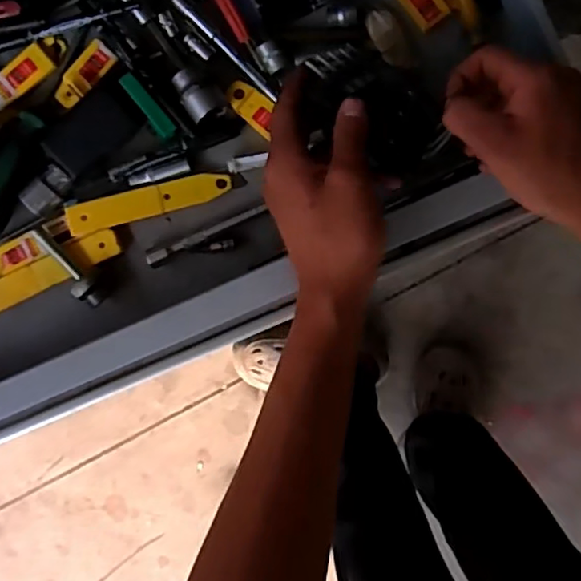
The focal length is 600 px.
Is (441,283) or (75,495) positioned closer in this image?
(441,283)

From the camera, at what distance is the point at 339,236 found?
1.151ft

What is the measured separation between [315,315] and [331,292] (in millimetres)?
16

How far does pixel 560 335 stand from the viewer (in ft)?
3.698

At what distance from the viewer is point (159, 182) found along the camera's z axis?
1.507ft

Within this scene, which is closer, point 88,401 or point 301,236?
point 301,236

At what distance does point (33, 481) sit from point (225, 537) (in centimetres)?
106.2

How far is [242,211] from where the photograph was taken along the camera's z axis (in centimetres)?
47.3

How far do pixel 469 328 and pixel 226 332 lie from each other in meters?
0.799

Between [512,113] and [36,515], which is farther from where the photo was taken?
[36,515]

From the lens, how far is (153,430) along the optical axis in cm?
124.0

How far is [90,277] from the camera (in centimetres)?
46.8

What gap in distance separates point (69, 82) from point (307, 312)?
26.5cm

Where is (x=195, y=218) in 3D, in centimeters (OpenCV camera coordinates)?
(-7.7, -6.1, 47.6)

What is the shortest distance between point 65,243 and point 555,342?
93.6 centimetres

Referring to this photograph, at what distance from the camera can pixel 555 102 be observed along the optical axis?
33.5cm

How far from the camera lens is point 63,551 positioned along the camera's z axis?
4.257ft

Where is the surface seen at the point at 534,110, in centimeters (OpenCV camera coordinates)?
(13.7, -10.3, 33.2)

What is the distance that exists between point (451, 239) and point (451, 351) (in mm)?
773

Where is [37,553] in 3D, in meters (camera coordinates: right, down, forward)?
(-0.498, 0.491, 1.288)

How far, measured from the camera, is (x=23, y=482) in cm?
126.4

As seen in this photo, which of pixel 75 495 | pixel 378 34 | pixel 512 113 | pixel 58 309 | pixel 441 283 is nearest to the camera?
pixel 512 113

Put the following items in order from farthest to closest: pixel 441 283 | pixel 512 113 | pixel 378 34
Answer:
pixel 441 283
pixel 378 34
pixel 512 113
